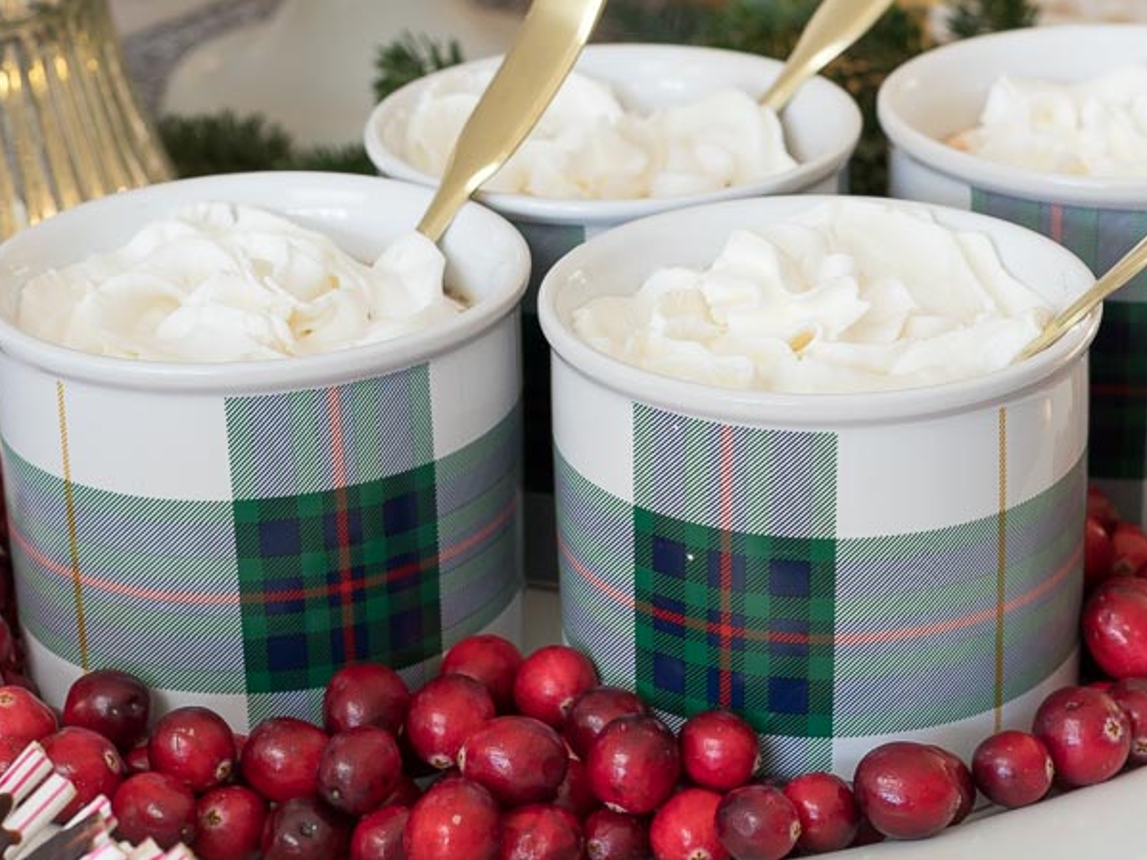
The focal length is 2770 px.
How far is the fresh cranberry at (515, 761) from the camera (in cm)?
54.8
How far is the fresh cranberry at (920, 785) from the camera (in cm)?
53.5
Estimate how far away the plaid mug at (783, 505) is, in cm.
55.1
